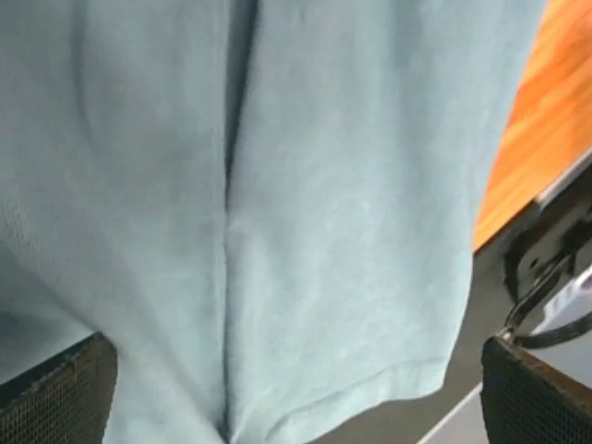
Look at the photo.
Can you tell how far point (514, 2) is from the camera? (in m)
0.197 meters
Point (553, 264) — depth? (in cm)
32.3 centimeters
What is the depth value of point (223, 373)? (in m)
0.207 meters
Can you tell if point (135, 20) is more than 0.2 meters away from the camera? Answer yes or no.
no
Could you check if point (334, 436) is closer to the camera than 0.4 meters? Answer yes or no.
yes
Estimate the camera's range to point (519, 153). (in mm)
261 millimeters
